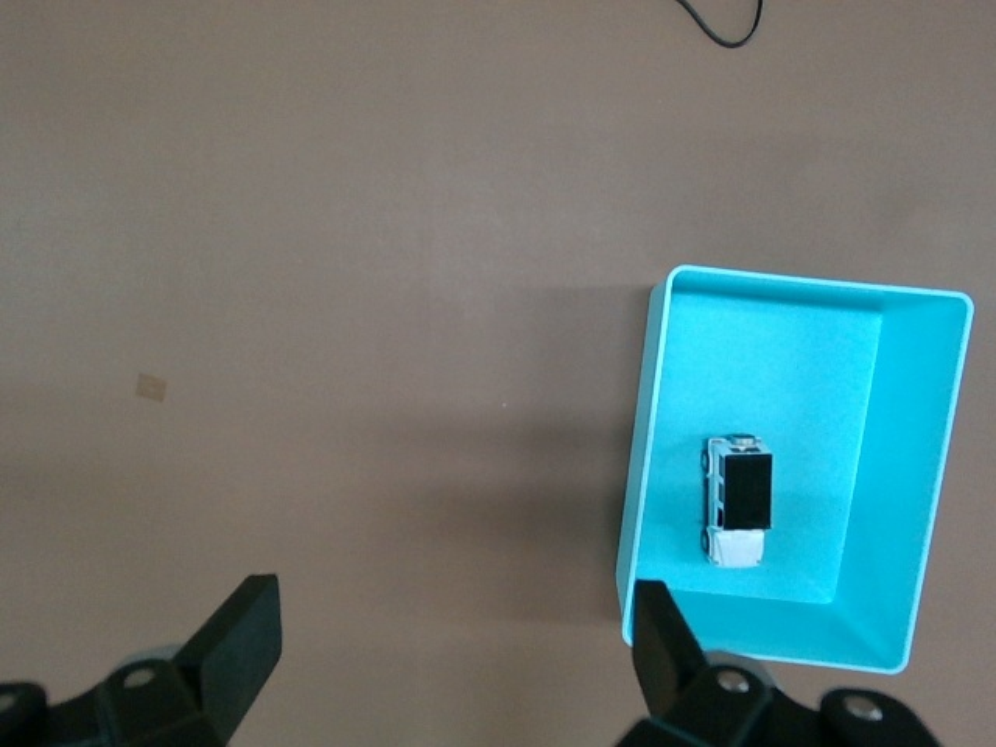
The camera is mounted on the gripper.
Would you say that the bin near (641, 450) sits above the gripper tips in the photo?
yes
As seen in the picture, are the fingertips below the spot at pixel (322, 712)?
no
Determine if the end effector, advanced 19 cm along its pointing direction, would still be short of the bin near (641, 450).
yes
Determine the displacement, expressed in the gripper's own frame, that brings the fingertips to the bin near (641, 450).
right by 13.5 cm, down by 4.6 cm and forward by 35.1 cm
